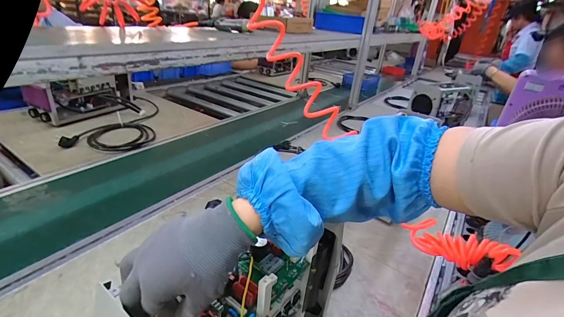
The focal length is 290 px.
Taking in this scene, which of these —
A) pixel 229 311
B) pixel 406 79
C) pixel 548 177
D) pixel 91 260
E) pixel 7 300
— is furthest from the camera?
pixel 406 79

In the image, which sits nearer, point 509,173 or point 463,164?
point 509,173

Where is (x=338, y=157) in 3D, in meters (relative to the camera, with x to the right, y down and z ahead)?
(0.057, -0.001, 0.297)

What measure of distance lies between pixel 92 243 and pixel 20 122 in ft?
2.843

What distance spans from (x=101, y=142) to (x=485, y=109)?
2.158 metres

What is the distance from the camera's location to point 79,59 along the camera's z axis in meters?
0.529

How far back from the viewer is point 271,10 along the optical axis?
1225 millimetres

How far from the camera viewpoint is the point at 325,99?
5.979ft

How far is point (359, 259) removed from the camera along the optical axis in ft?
2.192

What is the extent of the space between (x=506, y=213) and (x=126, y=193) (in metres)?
0.841

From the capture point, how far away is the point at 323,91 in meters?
2.029

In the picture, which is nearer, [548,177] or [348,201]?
[548,177]

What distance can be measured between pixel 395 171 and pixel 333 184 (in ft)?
0.197

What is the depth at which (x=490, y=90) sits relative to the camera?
2.075 m

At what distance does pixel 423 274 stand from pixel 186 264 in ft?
1.926

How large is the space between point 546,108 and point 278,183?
44.00 inches

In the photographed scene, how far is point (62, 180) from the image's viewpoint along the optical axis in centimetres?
83.7

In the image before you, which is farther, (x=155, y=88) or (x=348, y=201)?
(x=155, y=88)

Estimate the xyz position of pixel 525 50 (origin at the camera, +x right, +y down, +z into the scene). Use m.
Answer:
(1.804, -0.801, 2.187)

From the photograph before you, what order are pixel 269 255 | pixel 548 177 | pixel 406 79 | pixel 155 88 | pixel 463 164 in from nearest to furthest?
pixel 548 177 → pixel 463 164 → pixel 269 255 → pixel 155 88 → pixel 406 79

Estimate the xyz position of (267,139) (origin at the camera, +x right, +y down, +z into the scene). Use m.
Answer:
(-0.064, -0.081, 1.274)

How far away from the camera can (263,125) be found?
1.361 meters

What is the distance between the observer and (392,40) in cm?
191.9
